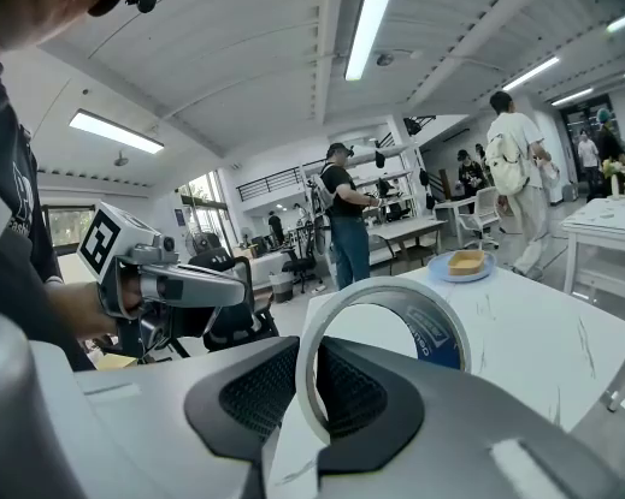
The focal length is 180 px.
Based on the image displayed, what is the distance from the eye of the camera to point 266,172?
468.4 centimetres

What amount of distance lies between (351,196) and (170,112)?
2188mm

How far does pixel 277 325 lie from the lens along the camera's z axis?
2.119m

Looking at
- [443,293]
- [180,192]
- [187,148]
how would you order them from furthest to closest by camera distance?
[180,192]
[187,148]
[443,293]

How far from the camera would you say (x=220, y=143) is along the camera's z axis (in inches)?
109.08

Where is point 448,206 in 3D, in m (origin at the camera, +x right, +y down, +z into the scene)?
(2.142, -0.681, 2.439)

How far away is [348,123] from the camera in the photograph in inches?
114.72

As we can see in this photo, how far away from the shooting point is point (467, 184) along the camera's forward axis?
2.438 metres

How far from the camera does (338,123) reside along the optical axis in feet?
9.429

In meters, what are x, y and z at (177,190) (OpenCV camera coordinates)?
(-3.688, -1.615, 4.178)

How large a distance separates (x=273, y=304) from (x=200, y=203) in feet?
12.892

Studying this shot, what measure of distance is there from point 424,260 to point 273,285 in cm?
234.2

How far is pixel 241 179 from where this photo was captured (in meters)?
4.722

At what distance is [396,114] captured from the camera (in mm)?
2794

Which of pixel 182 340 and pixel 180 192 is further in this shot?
pixel 180 192

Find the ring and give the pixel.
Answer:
(441, 337)

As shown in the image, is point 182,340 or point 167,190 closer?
point 182,340

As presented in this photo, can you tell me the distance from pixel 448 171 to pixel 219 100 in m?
6.115
